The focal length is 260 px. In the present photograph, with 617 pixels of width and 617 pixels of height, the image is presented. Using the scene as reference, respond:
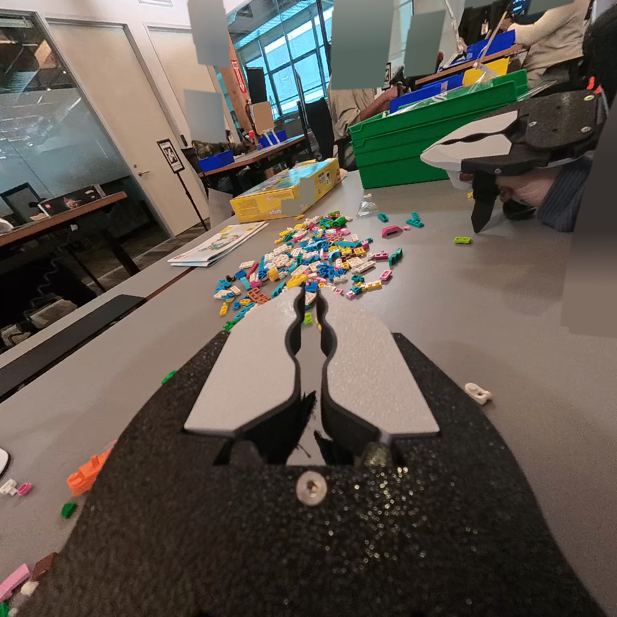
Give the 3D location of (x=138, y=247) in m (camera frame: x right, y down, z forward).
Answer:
(-2.437, -0.871, 3.721)

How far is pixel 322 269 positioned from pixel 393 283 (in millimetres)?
99

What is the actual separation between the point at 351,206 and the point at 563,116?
338 millimetres

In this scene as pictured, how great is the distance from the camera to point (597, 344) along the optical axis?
0.168m

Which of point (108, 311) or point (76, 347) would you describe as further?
point (108, 311)

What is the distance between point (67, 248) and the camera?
129.5 cm

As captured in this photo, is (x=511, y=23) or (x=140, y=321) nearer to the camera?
(x=140, y=321)

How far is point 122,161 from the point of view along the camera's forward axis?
131.65 inches

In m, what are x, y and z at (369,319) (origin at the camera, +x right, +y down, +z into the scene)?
(0.024, 0.004, 0.102)

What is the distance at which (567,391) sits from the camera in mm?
151

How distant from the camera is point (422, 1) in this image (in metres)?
4.787

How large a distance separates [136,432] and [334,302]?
80 millimetres

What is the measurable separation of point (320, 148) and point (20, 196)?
2297 millimetres

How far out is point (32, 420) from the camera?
26.4cm

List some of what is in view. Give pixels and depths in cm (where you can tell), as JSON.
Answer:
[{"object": "open instruction booklet", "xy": [220, 243], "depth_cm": 55.9}, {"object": "grey tabletop", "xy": [467, 334], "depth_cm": 20.3}, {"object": "yellow cardboard box", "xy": [287, 190]}]

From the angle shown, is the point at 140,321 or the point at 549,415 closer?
the point at 549,415

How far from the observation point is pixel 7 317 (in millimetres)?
1163

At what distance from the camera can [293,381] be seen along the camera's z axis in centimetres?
7.6
